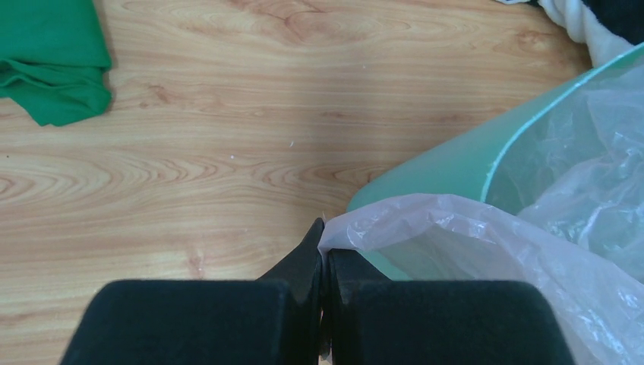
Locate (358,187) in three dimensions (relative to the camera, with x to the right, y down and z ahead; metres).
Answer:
(0.035, 0.002, 0.368)

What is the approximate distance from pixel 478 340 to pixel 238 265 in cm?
33.2

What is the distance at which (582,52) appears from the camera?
0.440 m

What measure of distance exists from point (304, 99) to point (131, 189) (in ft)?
0.662

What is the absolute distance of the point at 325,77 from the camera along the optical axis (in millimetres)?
370

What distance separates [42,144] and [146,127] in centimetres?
9.5

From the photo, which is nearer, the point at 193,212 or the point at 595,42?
the point at 193,212

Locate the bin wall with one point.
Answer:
(456, 160)

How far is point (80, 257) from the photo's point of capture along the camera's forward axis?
311 millimetres

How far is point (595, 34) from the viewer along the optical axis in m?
0.378

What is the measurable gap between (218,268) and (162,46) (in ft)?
0.780

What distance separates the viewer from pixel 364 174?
37.0 cm

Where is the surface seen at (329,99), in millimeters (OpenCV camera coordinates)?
(2, -97, 369)

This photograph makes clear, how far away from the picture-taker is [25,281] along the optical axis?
0.301 meters

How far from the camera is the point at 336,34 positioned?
376 mm

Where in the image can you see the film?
(487,244)

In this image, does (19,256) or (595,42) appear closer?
(19,256)

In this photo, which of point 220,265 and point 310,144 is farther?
point 310,144

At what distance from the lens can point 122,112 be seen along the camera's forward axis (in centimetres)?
32.7
